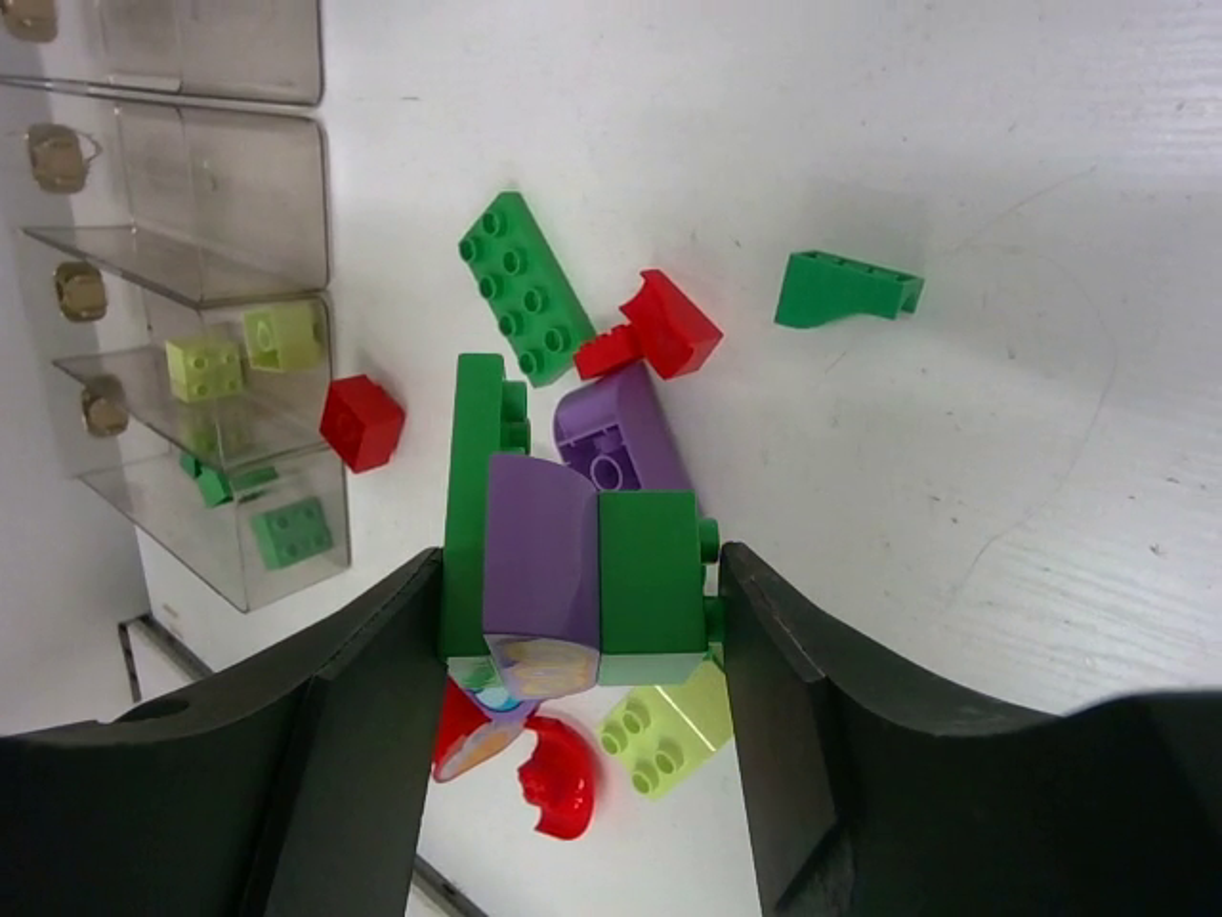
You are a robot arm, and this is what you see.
is the green plate @ (526,287) down or up from the yellow-green brick @ (669,723) in the photo? one word answer
up

With the purple brick @ (621,430) as the goal, is the required motion of the box @ (210,230) to the left or to the right in the image?
right

The green plate @ (526,287) stays put; if you carried the box @ (210,230) there, would you move it right or left across the image?
right

Which way, left or right, should the green wedge be dragged across the image to reach the red arch?
left

Which lateral direction should the red cube @ (361,421) be displaced in so that it is horizontally centred in the frame, the camera remaining stationary?
right

